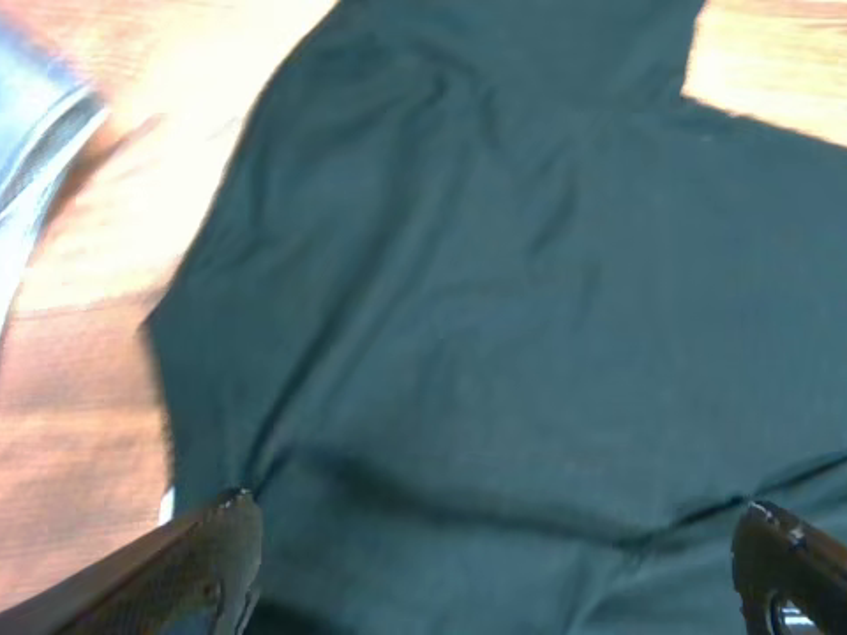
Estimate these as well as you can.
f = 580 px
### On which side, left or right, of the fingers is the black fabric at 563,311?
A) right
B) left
A

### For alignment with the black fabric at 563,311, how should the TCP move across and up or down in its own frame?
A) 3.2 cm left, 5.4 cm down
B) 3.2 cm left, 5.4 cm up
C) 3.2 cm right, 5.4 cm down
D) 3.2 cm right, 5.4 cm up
C

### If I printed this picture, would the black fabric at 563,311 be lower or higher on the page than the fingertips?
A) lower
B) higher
B

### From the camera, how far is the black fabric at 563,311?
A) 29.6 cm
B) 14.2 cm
A

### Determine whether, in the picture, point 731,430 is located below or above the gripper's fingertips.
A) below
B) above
B

